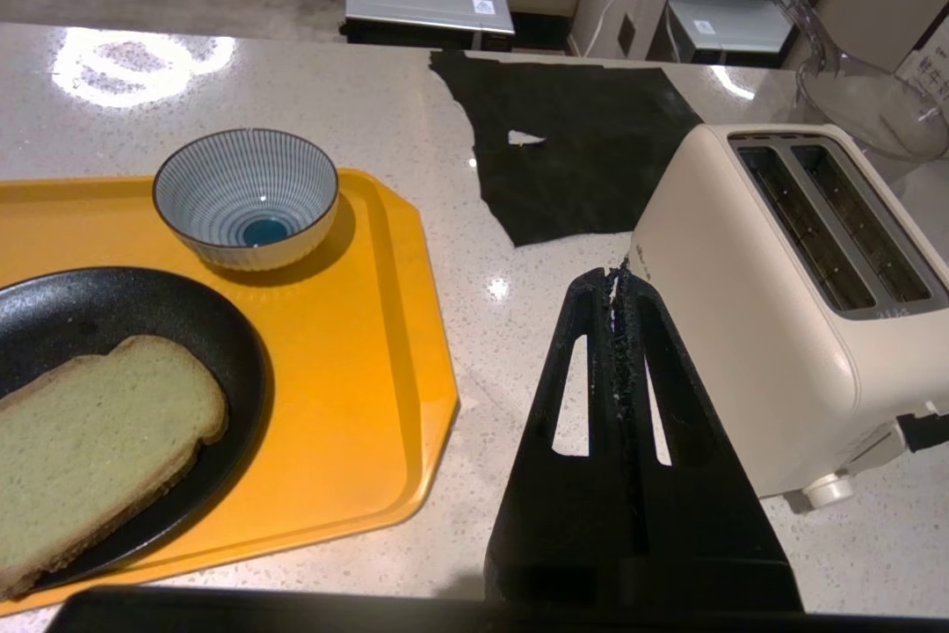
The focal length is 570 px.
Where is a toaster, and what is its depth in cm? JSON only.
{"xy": [843, 344], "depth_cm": 28.3}
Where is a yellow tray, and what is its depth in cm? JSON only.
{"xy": [339, 310], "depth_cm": 41.8}
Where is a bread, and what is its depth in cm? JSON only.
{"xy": [101, 429], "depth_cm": 32.0}
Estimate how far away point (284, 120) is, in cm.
51.3
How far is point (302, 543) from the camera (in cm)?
32.1
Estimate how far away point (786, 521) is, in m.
0.404
